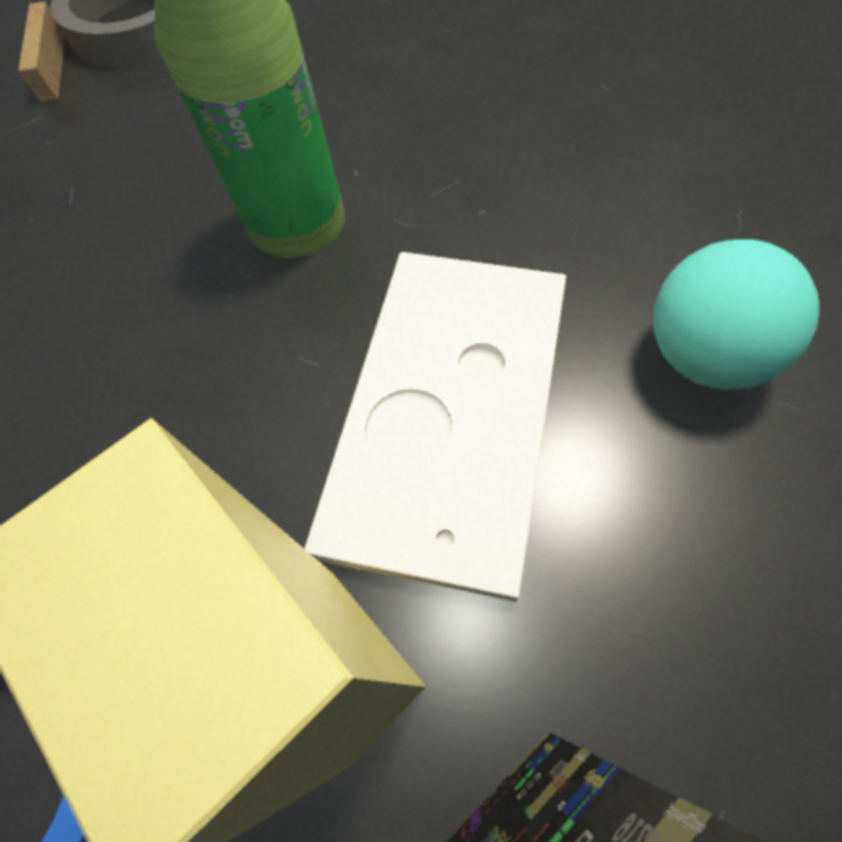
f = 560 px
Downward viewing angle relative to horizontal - 64 degrees
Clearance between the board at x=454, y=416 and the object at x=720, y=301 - 4.5 centimeters
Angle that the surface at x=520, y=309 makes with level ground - 0 degrees
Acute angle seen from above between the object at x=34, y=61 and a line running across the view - 77 degrees
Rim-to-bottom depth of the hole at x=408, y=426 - 0.4 centimeters
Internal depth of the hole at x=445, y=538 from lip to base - 0.5 centimeters
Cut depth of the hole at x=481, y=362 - 0.6 centimeters
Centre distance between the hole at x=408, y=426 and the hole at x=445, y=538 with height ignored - 5.4 centimeters
